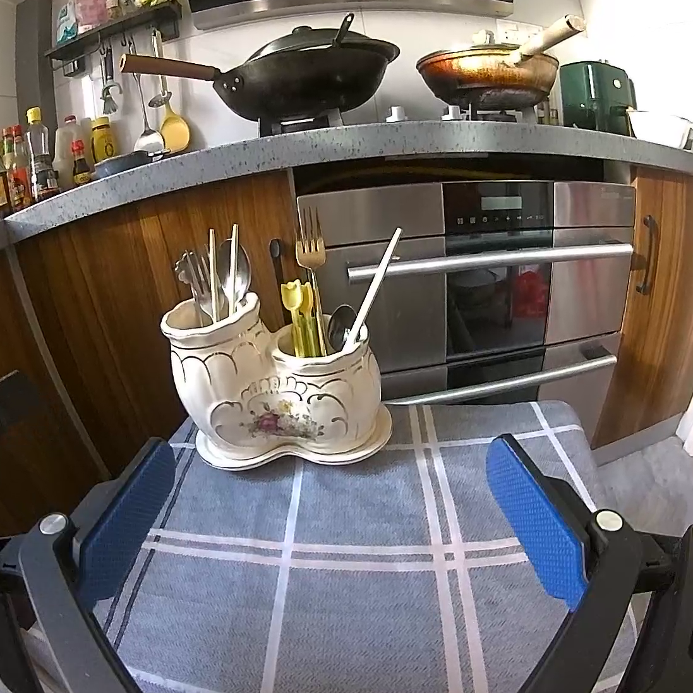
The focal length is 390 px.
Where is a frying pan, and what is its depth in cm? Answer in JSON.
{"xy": [491, 76], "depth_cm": 57.7}
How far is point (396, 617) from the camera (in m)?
0.204
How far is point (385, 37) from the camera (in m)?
0.844
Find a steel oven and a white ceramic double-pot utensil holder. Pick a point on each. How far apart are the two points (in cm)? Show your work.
Steel oven: at (501, 301), depth ≈ 58.0 cm
White ceramic double-pot utensil holder: at (259, 403), depth ≈ 30.6 cm
Offset across the image ≈ 35.2 cm
Depth offset = 58.0 - 30.6 = 27.4 cm
Straight-line distance = √(offset across the image² + depth offset²) = √(35.2² + 27.4²) = 44.6 cm
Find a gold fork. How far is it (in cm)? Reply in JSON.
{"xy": [312, 258], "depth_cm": 36.4}
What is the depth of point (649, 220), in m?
0.516
